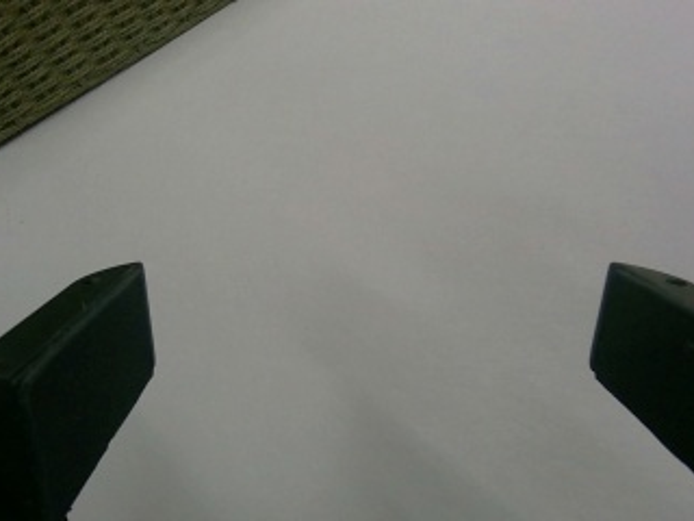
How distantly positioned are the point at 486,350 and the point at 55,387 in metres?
0.173

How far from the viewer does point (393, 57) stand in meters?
0.328

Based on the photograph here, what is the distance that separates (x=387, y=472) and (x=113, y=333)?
13.6cm

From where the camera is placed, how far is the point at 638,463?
169 millimetres

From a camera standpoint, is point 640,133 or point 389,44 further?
point 389,44

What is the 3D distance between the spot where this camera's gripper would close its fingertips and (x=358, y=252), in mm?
129

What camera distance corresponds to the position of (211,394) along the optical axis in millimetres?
211

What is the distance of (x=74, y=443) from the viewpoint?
6.5 cm

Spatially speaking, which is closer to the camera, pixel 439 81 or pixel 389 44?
pixel 439 81

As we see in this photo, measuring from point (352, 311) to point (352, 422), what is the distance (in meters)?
0.051

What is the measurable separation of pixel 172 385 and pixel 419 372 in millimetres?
114

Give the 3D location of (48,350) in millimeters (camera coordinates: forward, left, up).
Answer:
(61, 40, -12)

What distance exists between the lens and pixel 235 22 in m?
0.394

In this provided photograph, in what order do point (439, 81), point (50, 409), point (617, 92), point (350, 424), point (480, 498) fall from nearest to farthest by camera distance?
1. point (50, 409)
2. point (480, 498)
3. point (350, 424)
4. point (617, 92)
5. point (439, 81)

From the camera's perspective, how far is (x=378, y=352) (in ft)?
0.685

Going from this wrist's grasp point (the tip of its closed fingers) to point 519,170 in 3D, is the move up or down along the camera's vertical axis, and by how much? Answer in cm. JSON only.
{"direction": "up", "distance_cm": 5.4}

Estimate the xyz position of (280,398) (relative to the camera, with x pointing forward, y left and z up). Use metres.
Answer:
(0.205, 0.029, -0.060)

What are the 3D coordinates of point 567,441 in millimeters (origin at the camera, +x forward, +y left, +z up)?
(177, -81, -67)

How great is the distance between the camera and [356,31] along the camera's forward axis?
35.4cm

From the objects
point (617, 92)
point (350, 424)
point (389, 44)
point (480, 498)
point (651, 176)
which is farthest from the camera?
point (389, 44)

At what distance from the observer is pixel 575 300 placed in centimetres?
20.7

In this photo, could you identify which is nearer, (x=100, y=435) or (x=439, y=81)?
(x=100, y=435)

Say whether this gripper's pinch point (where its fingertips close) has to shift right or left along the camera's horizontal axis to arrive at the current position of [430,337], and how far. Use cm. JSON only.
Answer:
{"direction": "right", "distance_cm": 3.3}

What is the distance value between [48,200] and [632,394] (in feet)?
1.113

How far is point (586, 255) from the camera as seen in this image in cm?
21.8

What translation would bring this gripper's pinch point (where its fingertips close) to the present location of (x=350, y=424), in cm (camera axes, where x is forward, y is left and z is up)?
(8.1, 0.3, -6.1)

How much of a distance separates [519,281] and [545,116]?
0.366 feet
